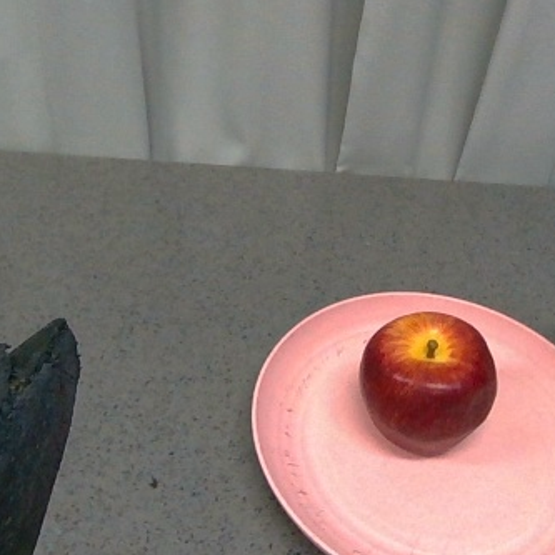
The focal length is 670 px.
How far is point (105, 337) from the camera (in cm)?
48.6
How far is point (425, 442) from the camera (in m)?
0.381
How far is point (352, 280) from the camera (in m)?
0.557
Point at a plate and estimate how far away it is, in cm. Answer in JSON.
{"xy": [507, 519], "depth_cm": 37.4}
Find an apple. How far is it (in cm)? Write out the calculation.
Pixel: (429, 377)
Edge pixels: (397, 319), (459, 442)
Apparent span = √((459 − 397)² + (442 − 319)²) = 138 px
Actual span ≈ 7.9 cm
Distance from the camera = focal length × actual span / apparent span = 670 × 7.9 / 138 = 38.4 cm
